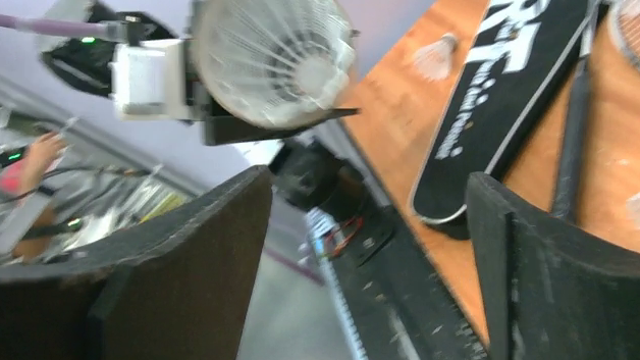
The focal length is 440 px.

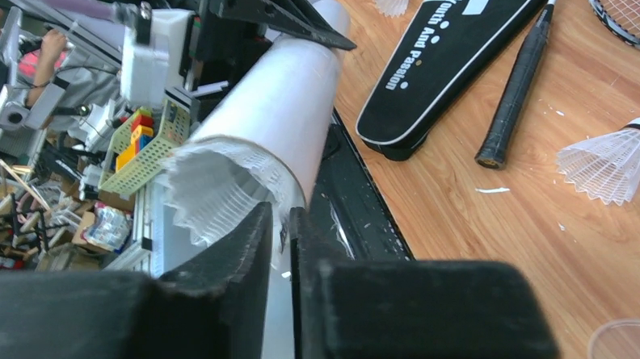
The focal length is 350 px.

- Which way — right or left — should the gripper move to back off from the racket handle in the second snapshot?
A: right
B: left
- B
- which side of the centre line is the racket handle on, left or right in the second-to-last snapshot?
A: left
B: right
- B
